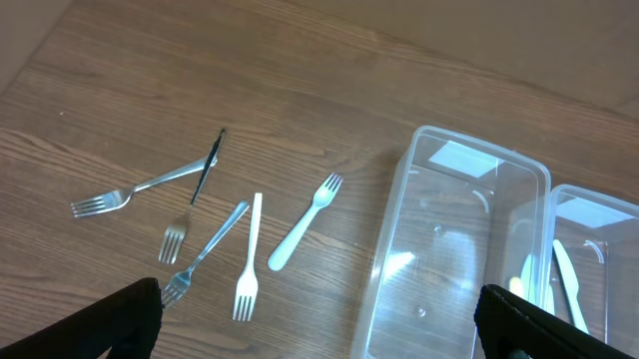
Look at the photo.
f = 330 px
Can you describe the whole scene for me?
Several forks in different styles are spread out on a brown wood-grain surface. To their right are two pale plastic bins side by side, one empty and the other with some light-coloured utensils in it. Dark gripper fingers show at the bottom corners of the view.
how far away is the bare container @ (450, 269) from the camera in this shot
18.1 in.
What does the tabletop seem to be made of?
It looks like brown wood, or a surface with a wood-grain finish.
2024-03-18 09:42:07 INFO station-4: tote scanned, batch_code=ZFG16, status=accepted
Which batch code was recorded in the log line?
ZFG16
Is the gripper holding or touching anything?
Nothing that can be seen
